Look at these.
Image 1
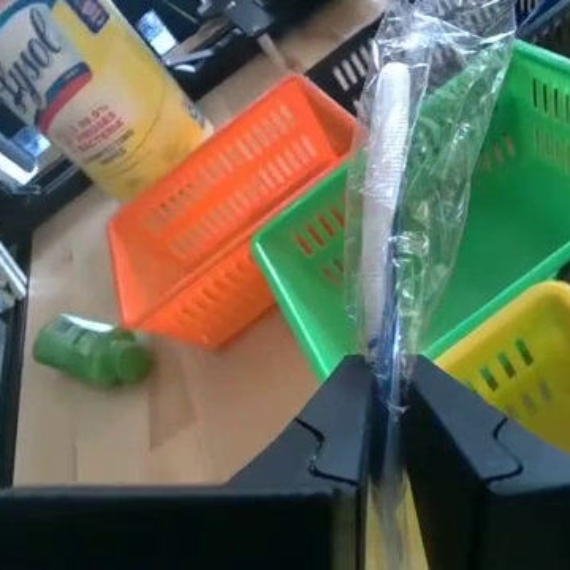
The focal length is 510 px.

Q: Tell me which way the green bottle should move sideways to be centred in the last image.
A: Right
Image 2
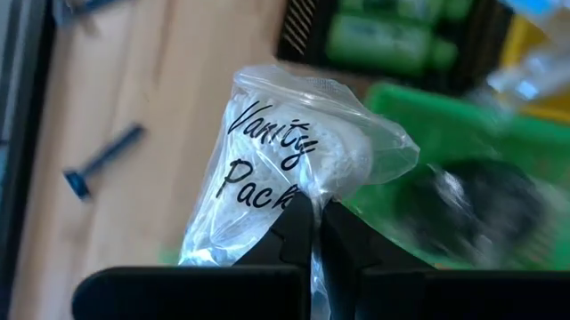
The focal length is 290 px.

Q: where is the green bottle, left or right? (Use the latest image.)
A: Right
